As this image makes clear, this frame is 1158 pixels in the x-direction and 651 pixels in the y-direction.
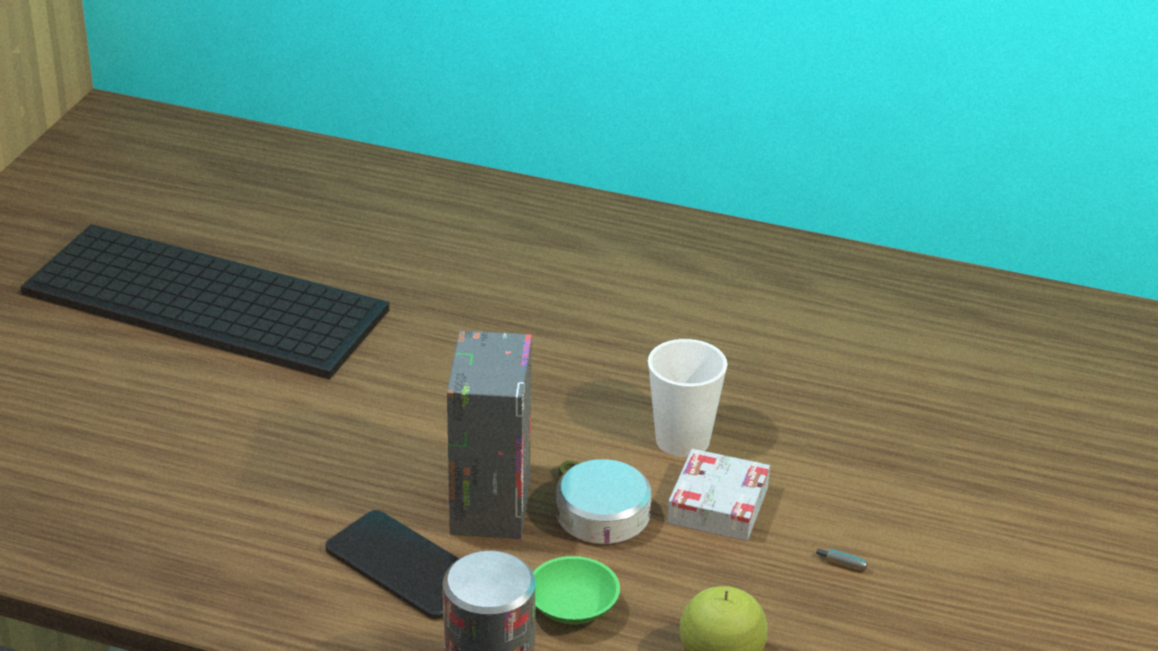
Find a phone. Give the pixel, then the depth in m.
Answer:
[395,560], 1.868 m

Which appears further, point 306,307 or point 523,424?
point 306,307

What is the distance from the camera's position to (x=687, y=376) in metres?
2.019

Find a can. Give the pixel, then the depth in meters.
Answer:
(603, 502), 1.896 meters

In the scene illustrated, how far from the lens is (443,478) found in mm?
1973

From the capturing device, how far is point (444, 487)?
1.962 meters

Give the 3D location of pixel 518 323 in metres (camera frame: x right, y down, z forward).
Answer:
(-0.061, -0.002, 2.178)

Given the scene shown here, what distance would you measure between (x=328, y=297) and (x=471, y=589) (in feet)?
1.876

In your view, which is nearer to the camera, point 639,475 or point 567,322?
point 639,475

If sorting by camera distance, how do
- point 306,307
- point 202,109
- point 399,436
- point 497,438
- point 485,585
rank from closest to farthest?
1. point 485,585
2. point 497,438
3. point 399,436
4. point 306,307
5. point 202,109

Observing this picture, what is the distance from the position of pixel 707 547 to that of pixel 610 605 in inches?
5.38

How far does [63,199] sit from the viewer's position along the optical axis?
7.720 ft

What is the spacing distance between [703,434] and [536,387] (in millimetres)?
189

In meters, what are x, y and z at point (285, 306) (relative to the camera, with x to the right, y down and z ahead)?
(-0.298, -0.020, 2.165)

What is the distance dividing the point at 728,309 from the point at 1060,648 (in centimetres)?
55.5

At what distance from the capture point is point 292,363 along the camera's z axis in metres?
2.098

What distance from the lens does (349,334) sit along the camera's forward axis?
6.997ft

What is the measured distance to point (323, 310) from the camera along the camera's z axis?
216.4cm

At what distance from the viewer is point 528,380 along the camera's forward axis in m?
1.884
